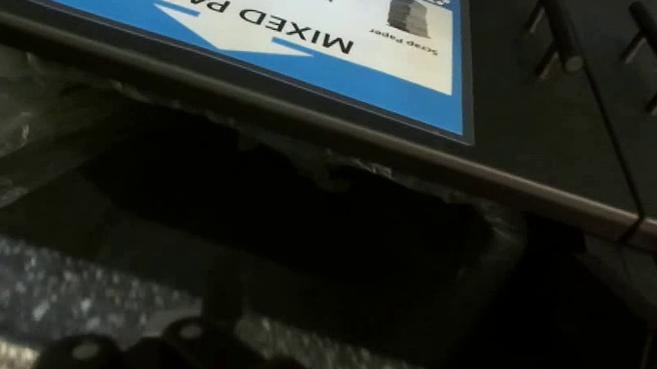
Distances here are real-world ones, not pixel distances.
Compute the norm of the vector from the spot at (x=288, y=53) to the spot at (x=360, y=129).
68 mm.
Looking from the camera, how much further away is the spot at (x=111, y=157) than the spot at (x=26, y=77)?
113 mm.
Give the depth of the spot at (x=548, y=133) relative to the camera.
351 mm.
Please verify whether the lens is less than 300 mm from the spot at (x=456, y=64).
No.
Let me know whether the spot at (x=572, y=104) is farther from the camera than 300 mm.
Yes.
Along the viewing direction, how far away is the spot at (x=288, y=53)?
336 mm.
